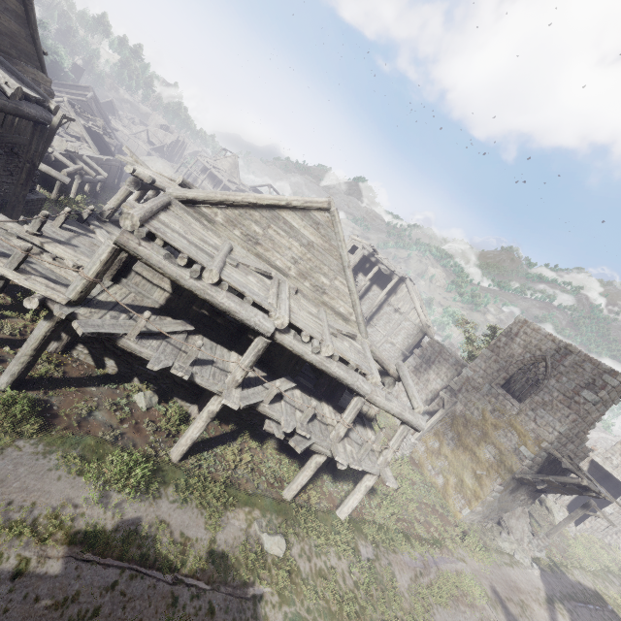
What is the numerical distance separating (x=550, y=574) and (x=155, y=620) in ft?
75.0

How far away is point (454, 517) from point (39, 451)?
1944 centimetres

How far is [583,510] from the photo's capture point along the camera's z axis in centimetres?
1891

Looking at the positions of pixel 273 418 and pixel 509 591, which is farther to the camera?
pixel 509 591

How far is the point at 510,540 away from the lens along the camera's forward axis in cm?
1834

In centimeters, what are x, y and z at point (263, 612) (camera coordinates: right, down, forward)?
(-113, 724, 743)

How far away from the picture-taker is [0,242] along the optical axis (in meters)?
7.91

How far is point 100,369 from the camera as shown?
10172 mm

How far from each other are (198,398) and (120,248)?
6.00 metres

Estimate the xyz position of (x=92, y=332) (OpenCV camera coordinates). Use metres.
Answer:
(-5.07, 0.51, 7.23)

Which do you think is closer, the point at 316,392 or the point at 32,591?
the point at 32,591

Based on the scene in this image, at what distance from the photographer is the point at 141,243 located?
7.61 meters

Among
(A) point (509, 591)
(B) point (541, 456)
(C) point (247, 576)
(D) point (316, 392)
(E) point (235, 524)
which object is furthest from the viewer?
(B) point (541, 456)

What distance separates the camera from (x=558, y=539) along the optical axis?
23.3m

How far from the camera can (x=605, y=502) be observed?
29891mm

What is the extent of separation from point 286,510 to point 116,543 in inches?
212

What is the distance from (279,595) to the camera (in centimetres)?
802

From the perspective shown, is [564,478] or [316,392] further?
[564,478]

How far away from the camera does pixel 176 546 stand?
24.1 ft

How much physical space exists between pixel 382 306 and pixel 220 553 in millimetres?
27600

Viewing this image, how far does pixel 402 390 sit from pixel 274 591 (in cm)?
1915

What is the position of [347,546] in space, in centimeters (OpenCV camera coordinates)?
(128, 810, 1064)

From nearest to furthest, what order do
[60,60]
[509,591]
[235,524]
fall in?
[235,524]
[509,591]
[60,60]
